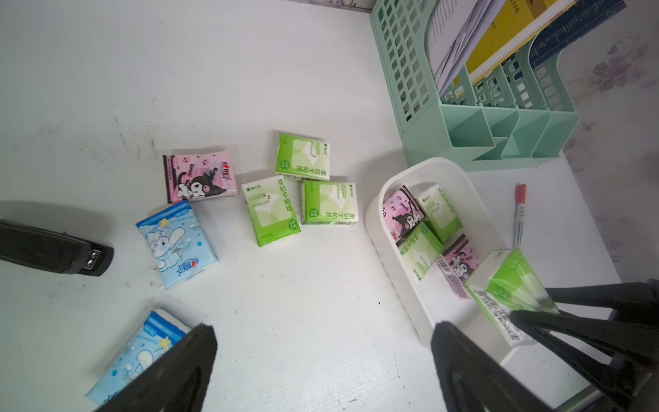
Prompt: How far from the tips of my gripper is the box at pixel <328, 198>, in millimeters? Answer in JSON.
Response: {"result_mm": 216}

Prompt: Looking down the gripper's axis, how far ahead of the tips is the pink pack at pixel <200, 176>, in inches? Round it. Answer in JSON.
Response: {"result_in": 7}

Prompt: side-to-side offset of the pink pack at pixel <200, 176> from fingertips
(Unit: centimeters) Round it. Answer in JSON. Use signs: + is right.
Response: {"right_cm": -14}

